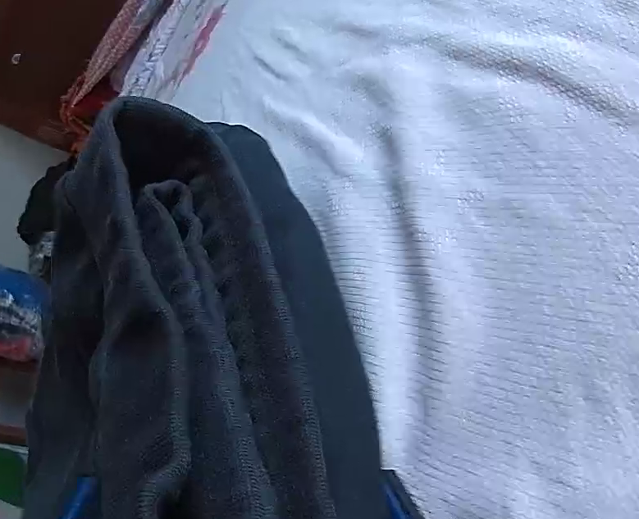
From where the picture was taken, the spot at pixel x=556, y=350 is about 9.4 centimeters away.
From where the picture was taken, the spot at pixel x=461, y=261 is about 12.2 centimeters away.
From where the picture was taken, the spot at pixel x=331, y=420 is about 11.0 centimeters away.
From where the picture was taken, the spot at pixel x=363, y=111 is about 17.9 centimeters away.
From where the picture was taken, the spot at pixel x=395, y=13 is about 18.6 centimeters away.
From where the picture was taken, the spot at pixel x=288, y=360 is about 11.1 centimeters away.
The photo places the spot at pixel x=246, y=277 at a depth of 12.6 centimeters.
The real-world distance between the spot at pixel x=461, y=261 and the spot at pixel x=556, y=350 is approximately 3.6 centimeters.
